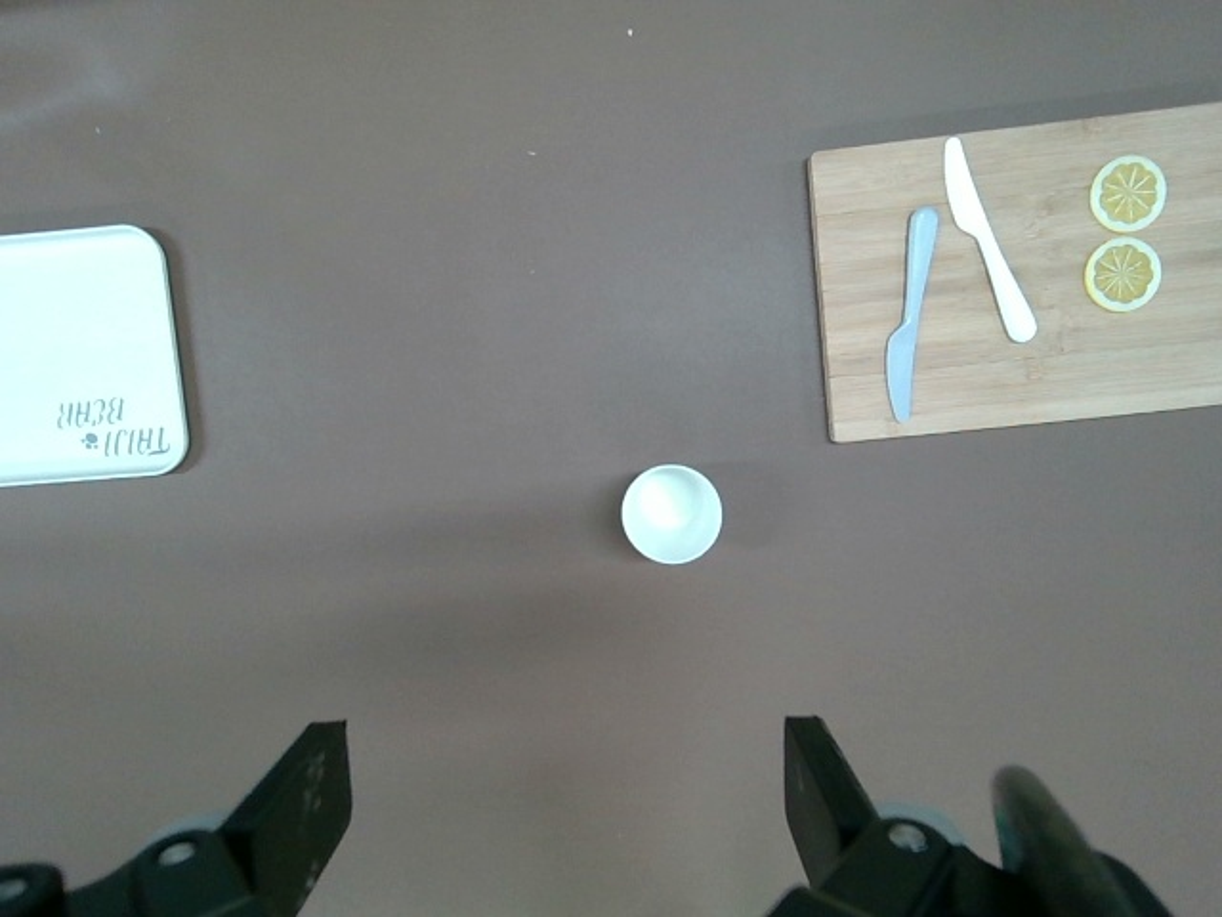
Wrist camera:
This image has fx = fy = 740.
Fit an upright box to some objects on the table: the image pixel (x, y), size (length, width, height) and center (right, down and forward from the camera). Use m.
white cup: [671, 512], [0.075, 0.072, 0.066], [0.048, 0.041, 0.608] m

